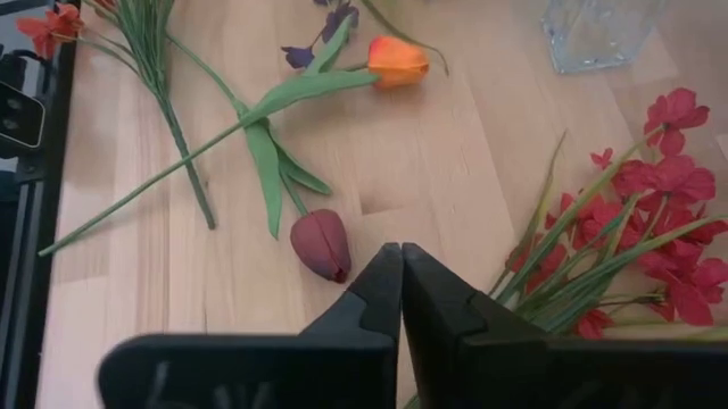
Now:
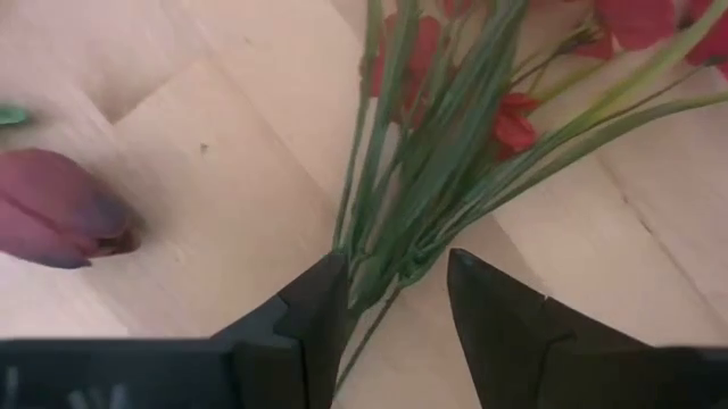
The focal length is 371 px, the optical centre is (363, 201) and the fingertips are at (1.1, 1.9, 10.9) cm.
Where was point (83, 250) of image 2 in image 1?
[334, 273]
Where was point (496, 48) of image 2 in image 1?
[596, 280]
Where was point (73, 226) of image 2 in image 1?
[337, 258]
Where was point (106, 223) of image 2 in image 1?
[347, 264]
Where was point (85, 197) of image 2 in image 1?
[347, 246]
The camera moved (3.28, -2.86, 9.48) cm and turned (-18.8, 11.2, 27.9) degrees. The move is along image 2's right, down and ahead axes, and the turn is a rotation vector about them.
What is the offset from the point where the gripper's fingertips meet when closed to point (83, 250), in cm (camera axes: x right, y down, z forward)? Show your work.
Same point in image 1: (334, 273)
Lens distortion: small
Corrected for the turn = (334, 273) rotated by (18.8, -11.2, -27.9) degrees = (271, 178)
Parallax in x = 271 - 83 = 188 px
Pixels from centre = 271 - 363 = -92 px
Depth = (focal length × move right - pixels from centre × move ahead) / parallax = (371 × 3.28 - (-92) × 9.48) / 188 = (1216.88 - (-872.16)) / 188 = 2089.04 / 188 = 11.1 cm
Right of the camera = (x - centre x) × depth / focal length = (83 - 363) × 11.1 / 371 = -8.4 cm
Down from the camera = (y - centre y) × depth / focal length = (250 - 201) × 11.1 / 371 = 1.5 cm
From the fingertips = (right, down, depth) - fingertips = (-8.4, 1.5, 11.1) - (1.1, 1.9, 10.9) = (-9.5, -0.4, 0.2) cm
Would the fingertips close on that exact spot? no
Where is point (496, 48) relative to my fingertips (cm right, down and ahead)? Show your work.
Same point in image 1: (596, 280)
Lens distortion: small
Corrected for the turn = (596, 280) rotated by (18.8, -11.2, -27.9) degrees = (493, 66)
Parallax in y = 66 - 48 = 18 px
Pixels from centre = 66 - 201 = -135 px
Depth = (focal length × move down - pixels from centre × move ahead) / parallax = (371 × (-2.86) - (-135) × 9.48) / 18 = (-1061.06 - (-1279.8)) / 18 = 218.74 / 18 = 12.2 cm
Right of the camera = (x - centre x) × depth / focal length = (496 - 363) × 12.2 / 371 = 4.4 cm
Down from the camera = (y - centre y) × depth / focal length = (48 - 201) × 12.2 / 371 = -5.0 cm
From the fingertips = (right, down, depth) - fingertips = (4.4, -5.0, 12.2) - (1.1, 1.9, 10.9) = (3.3, -6.9, 1.3) cm
Would the fingertips close on that exact spot? no
